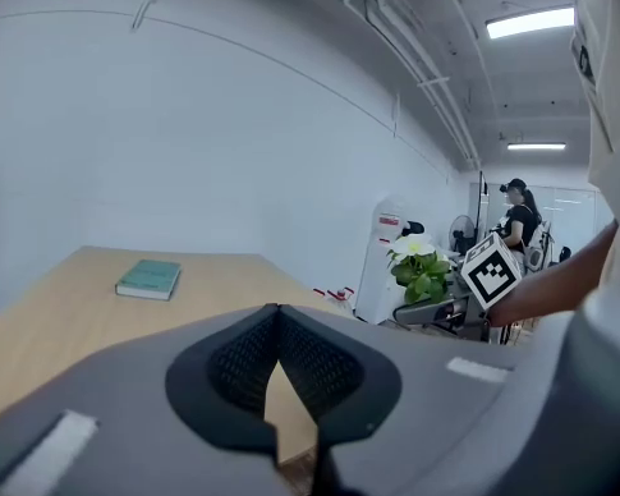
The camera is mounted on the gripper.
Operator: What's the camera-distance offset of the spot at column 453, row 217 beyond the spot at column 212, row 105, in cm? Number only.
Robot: 337.9
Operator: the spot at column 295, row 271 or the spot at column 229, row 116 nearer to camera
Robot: spot at column 229, row 116
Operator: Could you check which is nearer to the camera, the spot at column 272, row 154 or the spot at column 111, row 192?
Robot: spot at column 111, row 192
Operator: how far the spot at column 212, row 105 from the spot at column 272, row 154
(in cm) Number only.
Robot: 47.5
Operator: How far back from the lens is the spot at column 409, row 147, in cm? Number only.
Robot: 223.6
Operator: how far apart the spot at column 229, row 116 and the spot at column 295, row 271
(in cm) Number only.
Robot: 115.8
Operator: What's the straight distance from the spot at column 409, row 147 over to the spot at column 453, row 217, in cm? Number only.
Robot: 292.1
